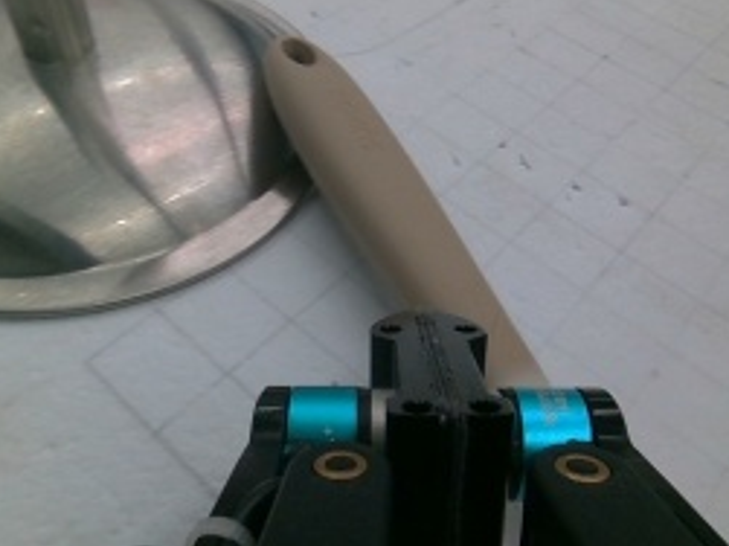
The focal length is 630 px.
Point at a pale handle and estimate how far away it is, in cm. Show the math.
Location: (361, 169)
Endpoints: (361, 246), (433, 196)
Apparent span = √((433 − 361)² + (246 − 196)²) = 88 px
Physical span ≈ 2.0 cm
Depth = focal length × physical span ÷ apparent span = 630 × 2.0 ÷ 88 = 14.3 cm
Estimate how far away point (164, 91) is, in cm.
18.0
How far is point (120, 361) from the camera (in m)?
0.139
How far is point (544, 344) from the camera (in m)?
0.152
